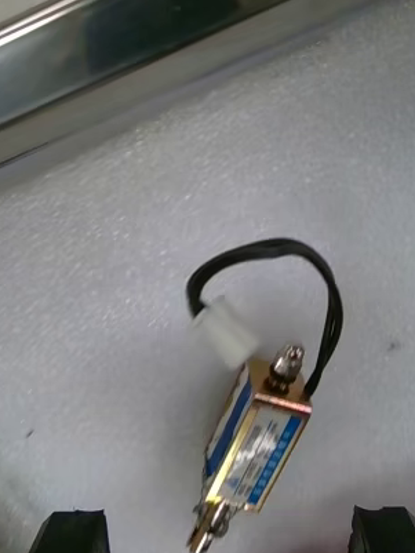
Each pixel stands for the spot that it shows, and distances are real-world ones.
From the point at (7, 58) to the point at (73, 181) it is 3.6 centimeters.
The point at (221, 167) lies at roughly 10.9 centimeters from the camera.
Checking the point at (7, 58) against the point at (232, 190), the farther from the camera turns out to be the point at (232, 190).
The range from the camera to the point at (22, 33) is 7.3 centimeters.
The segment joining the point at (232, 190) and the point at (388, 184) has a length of 3.3 centimeters.
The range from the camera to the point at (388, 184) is 11.2 centimeters.
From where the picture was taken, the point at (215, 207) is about 11.2 centimeters away.
